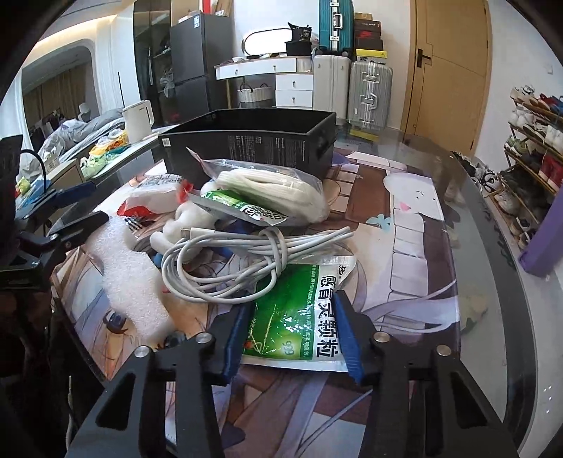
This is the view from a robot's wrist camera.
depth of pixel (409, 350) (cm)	6.7
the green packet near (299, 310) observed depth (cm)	11.8
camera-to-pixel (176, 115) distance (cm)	211.0
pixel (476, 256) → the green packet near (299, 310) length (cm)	19.4
